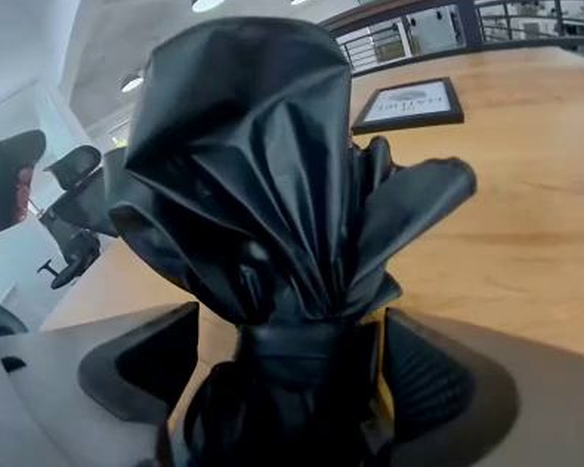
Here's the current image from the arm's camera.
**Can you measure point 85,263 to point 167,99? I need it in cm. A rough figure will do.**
roughly 248 cm

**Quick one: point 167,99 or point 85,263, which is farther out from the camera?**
point 85,263

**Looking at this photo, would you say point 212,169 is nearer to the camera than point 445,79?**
yep

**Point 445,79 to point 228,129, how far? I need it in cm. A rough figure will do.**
roughly 46 cm

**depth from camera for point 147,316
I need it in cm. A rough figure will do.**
roughly 9 cm

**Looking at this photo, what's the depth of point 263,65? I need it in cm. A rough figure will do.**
roughly 7 cm

